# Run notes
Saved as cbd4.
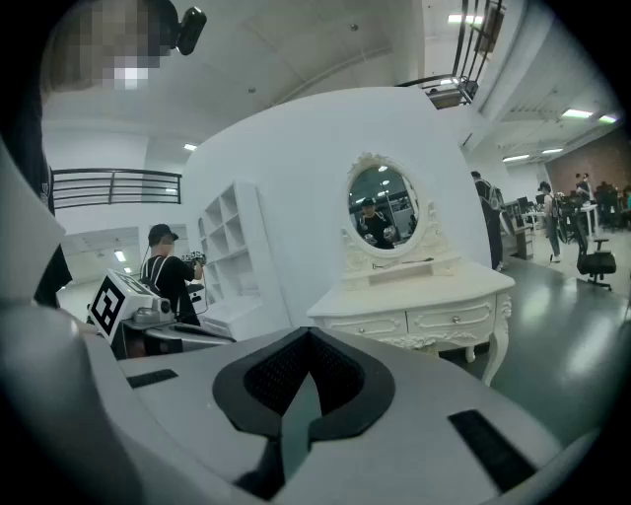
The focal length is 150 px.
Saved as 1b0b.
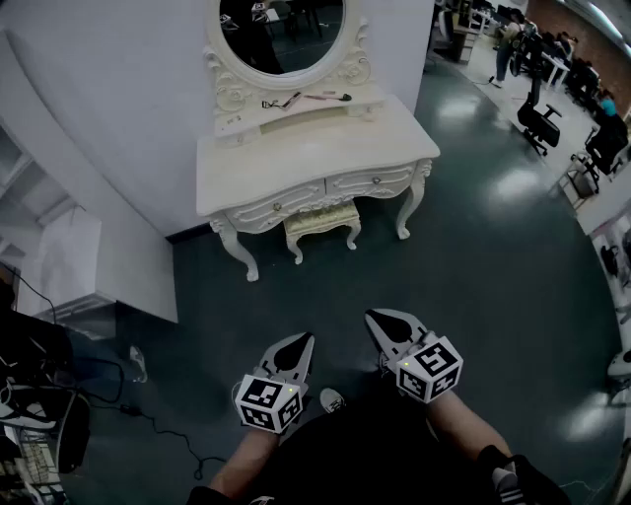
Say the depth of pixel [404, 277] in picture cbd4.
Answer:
Approximately 80.9 centimetres.
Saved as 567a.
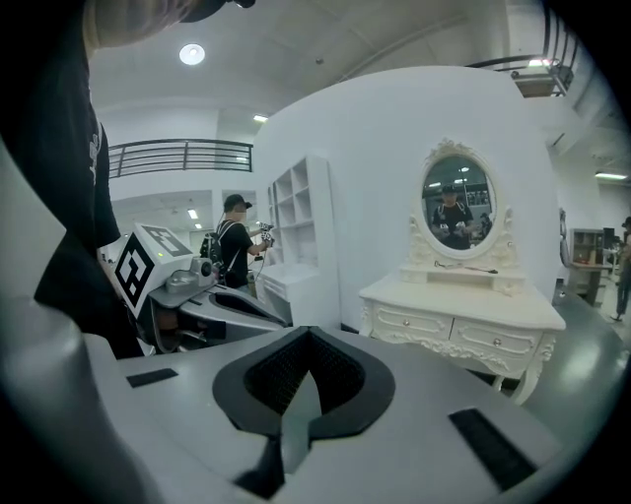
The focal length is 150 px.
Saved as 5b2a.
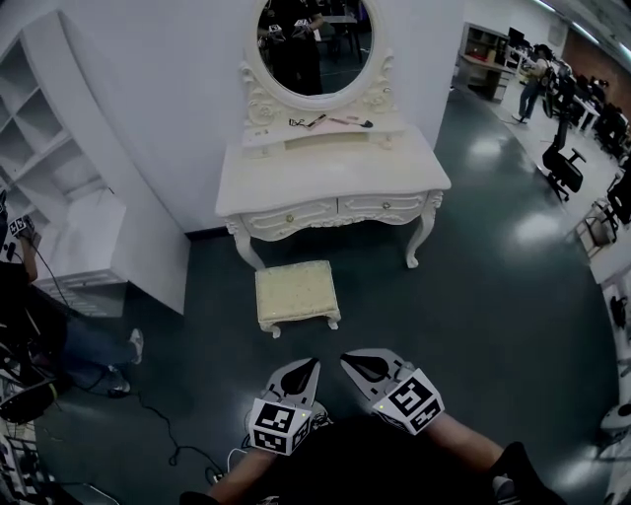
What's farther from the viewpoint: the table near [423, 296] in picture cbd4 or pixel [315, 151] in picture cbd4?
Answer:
Pixel [315, 151] in picture cbd4.
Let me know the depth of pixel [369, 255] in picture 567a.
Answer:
Approximately 112.5 centimetres.
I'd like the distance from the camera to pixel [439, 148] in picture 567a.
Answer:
Approximately 50.7 centimetres.
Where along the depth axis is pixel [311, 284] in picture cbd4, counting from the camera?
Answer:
Approximately 120.8 centimetres.
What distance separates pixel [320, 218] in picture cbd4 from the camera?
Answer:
Approximately 110.1 centimetres.
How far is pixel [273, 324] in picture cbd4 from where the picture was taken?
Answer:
Approximately 117.8 centimetres.
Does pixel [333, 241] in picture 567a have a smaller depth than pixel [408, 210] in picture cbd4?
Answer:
No.
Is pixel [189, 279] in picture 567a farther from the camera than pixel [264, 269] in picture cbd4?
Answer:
No.
